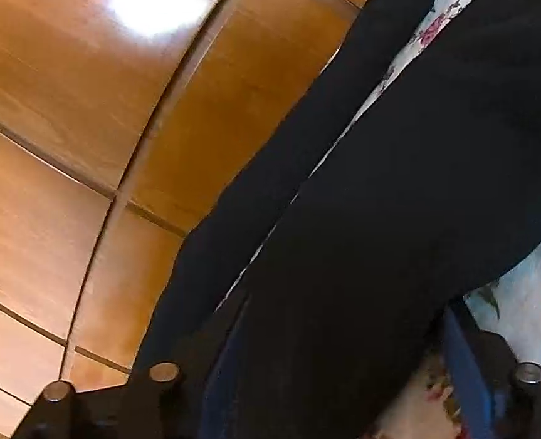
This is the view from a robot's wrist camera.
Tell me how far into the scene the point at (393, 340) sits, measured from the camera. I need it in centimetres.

11.6

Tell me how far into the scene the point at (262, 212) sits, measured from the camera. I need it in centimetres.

32.8

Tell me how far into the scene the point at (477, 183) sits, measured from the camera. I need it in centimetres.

11.1

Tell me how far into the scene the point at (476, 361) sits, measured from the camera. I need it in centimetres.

7.4

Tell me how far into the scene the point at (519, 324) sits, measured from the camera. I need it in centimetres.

8.7

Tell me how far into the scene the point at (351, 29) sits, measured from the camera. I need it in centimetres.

33.5

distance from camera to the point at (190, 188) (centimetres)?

53.5

